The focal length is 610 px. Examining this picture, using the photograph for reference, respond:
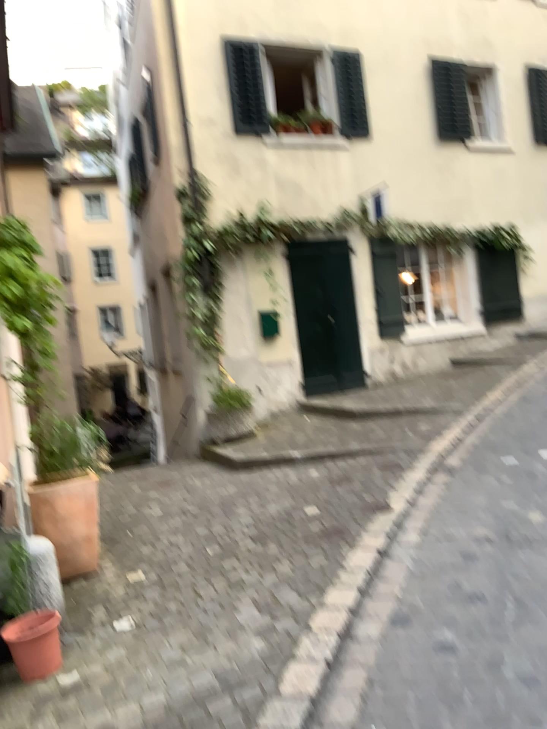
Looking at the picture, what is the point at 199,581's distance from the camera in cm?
353

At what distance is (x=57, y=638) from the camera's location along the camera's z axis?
2867mm

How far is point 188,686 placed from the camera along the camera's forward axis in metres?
2.47

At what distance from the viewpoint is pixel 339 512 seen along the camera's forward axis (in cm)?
420

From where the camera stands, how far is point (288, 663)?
2.49m

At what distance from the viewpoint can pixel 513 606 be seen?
2727mm

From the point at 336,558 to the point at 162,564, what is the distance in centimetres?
117

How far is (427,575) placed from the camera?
3.15 m

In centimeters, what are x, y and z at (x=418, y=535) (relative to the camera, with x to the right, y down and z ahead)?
(86, 103, 366)

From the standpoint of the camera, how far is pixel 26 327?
4.03 m

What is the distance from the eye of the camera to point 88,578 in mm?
3895

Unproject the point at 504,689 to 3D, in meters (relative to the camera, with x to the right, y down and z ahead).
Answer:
(0.82, 1.17, 2.18)

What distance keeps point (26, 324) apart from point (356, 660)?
288 centimetres

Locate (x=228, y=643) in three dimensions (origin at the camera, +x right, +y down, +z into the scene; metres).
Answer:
(-0.21, 1.26, 2.75)

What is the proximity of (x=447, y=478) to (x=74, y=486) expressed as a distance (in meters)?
2.66
